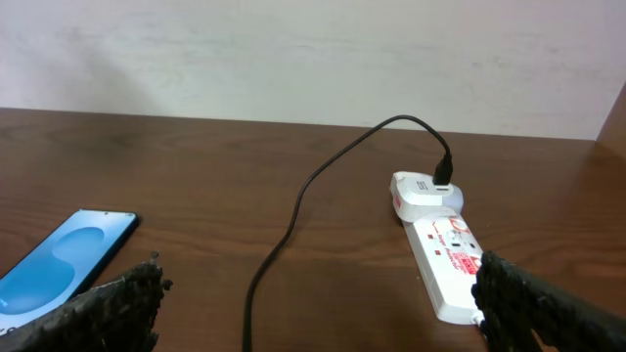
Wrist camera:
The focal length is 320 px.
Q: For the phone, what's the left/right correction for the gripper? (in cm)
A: left 22.6 centimeters
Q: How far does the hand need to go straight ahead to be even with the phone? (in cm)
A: 14.5 centimeters
